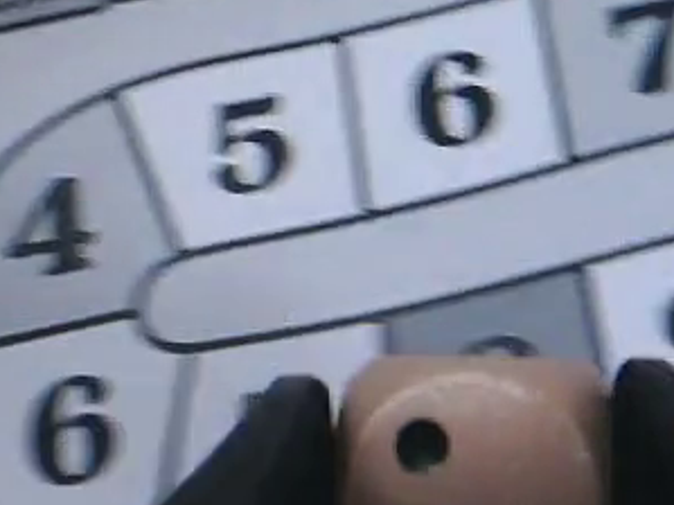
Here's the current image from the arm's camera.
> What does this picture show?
A close-up of a tan die with a black dot between two dark gripper fingers, in front of a white and grey board printed with numbered spaces.
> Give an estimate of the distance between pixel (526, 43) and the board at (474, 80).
Roughly 1.5 centimetres
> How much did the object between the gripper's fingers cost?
Can't tell from the photo.
